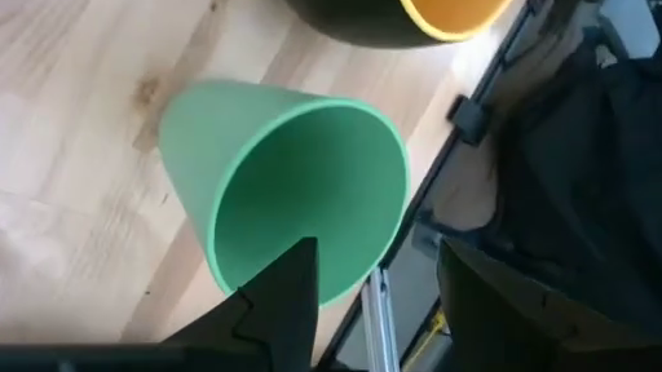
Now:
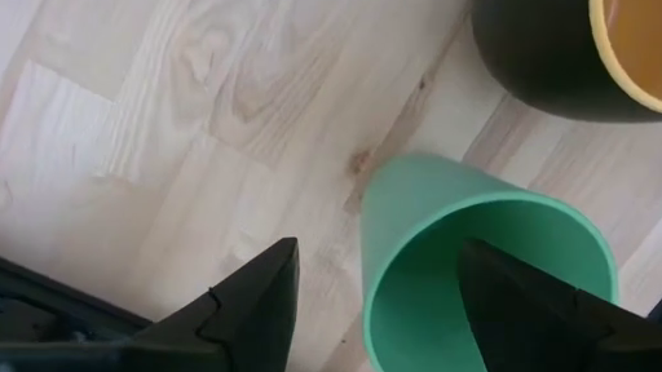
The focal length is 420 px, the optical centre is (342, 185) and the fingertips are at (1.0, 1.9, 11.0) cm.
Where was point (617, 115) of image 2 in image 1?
[393, 42]
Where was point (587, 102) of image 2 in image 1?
[372, 29]
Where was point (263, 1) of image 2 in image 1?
out of view
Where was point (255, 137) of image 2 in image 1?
out of view
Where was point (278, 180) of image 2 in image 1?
[41, 115]
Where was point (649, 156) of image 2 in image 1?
[402, 86]
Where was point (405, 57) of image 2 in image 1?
out of view
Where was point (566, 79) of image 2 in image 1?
[360, 4]
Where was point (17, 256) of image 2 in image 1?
out of view
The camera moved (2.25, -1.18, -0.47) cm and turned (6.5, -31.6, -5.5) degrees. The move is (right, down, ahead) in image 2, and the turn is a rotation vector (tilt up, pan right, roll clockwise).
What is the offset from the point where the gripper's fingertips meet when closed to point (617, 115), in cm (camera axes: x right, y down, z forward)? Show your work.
In image 1: (393, 42)
Lens distortion: small
Corrected for the turn = (393, 42) rotated by (-6.5, 31.6, 5.5) degrees = (685, 83)
Shift in x = 685 − 617 = 68 px
Pixels from centre = 685 − 342 = 343 px
Depth = (focal length × move right − pixels from centre × move ahead) / shift = (420 × 2.25 − 343 × (-0.47)) / 68 = (945 − (-161.21)) / 68 = 1106.21 / 68 = 16.3 cm
Right of the camera ≈ 10.8 cm
Down from the camera ≈ -2.8 cm
Offset = (right, down, depth) − fingertips = (10.8, -2.8, 16.3) − (1.0, 1.9, 11.0) = (9.8, -4.7, 5.3) cm
Between the fingers? no
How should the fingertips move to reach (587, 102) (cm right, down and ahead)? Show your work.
In image 1: (372, 29)
Lens distortion: small
Corrected for the turn = (372, 29) rotated by (-6.5, 31.6, 5.5) degrees = (654, 70)
Shift in x = 654 − 587 = 67 px
Pixels from centre = 654 − 342 = 312 px
Depth = (focal length × move right − pixels from centre × move ahead) / shift = (420 × 2.25 − 312 × (-0.47)) / 67 = (945 − (-146.64)) / 67 = 1091.64 / 67 = 16.3 cm
Right of the camera = (x − centre x) × depth / focal length = (587 − 342) × 16.3 / 420 = 9.5 cm
Down from the camera = (y − centre y) × depth / focal length = (102 − 185) × 16.3 / 420 = -3.2 cm
Offset = (right, down, depth) − fingertips = (9.5, -3.2, 16.3) − (1.0, 1.9, 11.0) = (8.5, -5.1, 5.3) cm
Between the fingers? no
